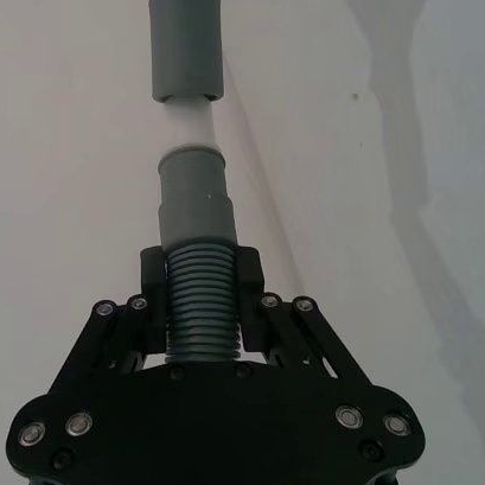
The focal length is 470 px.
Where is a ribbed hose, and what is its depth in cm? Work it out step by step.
Position in the image: (199, 267)
Edges: (168, 301), (234, 301)
Span in the image = 234 − 168 = 66 px
True span ≈ 2.1 cm
Depth = focal length × true span ÷ span in the image = 470 × 2.1 ÷ 66 = 15.0 cm
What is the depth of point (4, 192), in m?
0.443
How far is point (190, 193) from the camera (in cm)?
15.4
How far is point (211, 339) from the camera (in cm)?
14.4
